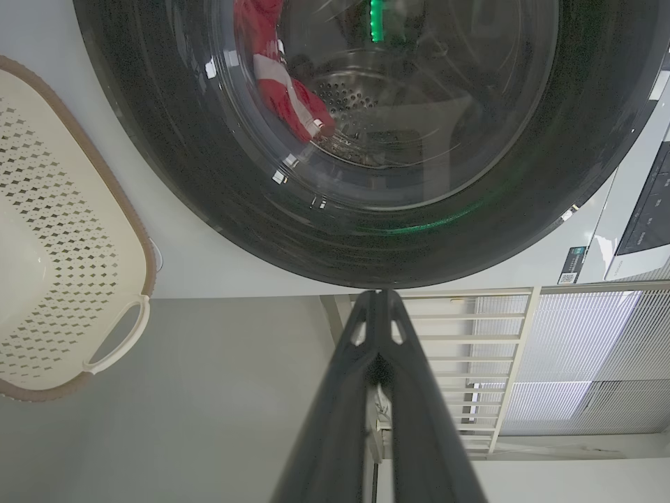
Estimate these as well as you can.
What's the 3D distance the door near 210,181 to the spot at pixel 259,448? A rough figure will do.
94cm
What's the 3D distance the spot at pixel 223,61 to the spot at pixel 161,483? A rough figure will do.
73cm
What's the 3D distance the spot at pixel 3,201 to the spot at pixel 202,117? A rough figure will do.
29cm
What's the 3D distance the spot at pixel 232,279 to the spot at pixel 11,274? A rough figure will do.
26cm
What is the depth separation between the door near 210,181 and the spot at pixel 259,448, the farther of the two? A rough figure will do.
64cm
Estimate the distance between the camera and the spot at pixel 202,117. A rough figure will do.
36cm
